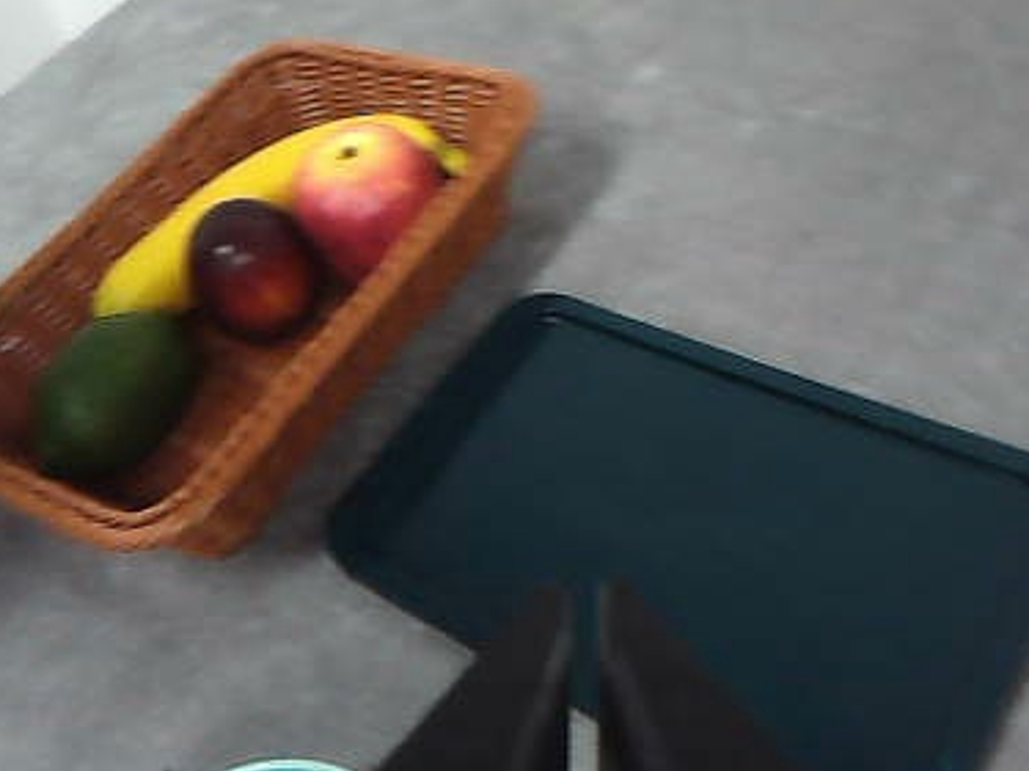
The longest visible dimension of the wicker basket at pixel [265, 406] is 297 mm.
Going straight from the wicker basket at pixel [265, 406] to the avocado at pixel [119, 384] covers 94 mm.
